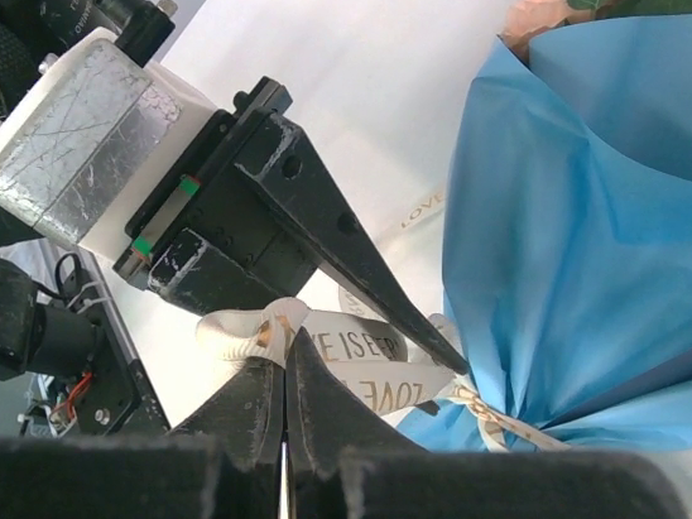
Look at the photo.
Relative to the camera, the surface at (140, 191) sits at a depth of 15.1 cm.
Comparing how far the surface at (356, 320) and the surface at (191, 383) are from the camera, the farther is the surface at (191, 383).
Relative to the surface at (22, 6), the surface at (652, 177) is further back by 5.3 cm.
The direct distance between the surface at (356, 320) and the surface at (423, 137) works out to 23.3 cm.
